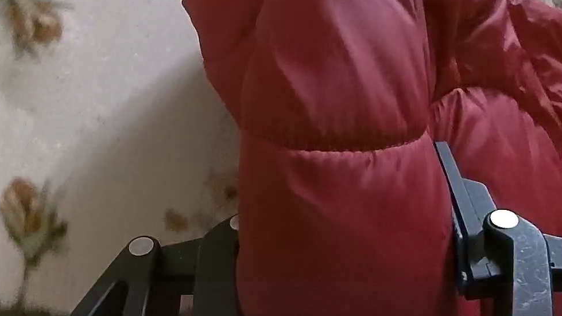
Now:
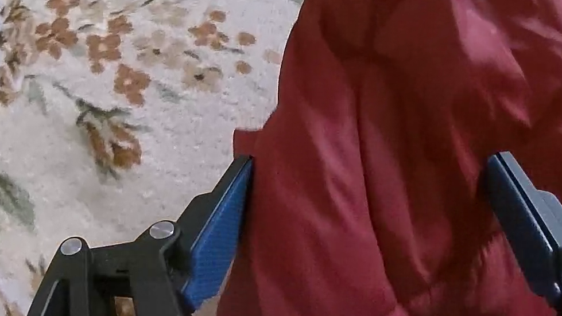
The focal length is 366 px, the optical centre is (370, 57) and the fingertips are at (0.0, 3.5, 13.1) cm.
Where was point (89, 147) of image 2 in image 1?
[8, 22]
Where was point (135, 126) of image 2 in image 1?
[59, 3]
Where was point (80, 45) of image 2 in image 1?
out of view
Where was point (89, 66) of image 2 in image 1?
out of view
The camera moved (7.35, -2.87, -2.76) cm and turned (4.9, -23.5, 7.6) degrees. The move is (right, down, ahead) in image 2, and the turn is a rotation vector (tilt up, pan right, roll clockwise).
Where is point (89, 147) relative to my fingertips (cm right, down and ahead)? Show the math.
In image 1: (8, 22)
Lens distortion: too large to triangulate
Estimated depth ≈ 19.1 cm
Right of the camera ≈ -19.5 cm
Down from the camera ≈ 6.2 cm
From the fingertips = (right, down, depth) − fingertips = (-19.5, 6.2, 19.1) − (0.0, 3.5, 13.1) = (-19.5, 2.7, 6.0) cm
Would closing now pinch that exact spot? no
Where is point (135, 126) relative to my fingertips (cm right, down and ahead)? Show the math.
In image 1: (59, 3)
Lens distortion: too large to triangulate
Estimated depth ≈ 21.2 cm
Right of the camera ≈ -16.3 cm
Down from the camera ≈ 4.8 cm
From the fingertips = (right, down, depth) − fingertips = (-16.3, 4.8, 21.2) − (0.0, 3.5, 13.1) = (-16.3, 1.3, 8.1) cm
Would closing now pinch that exact spot? no
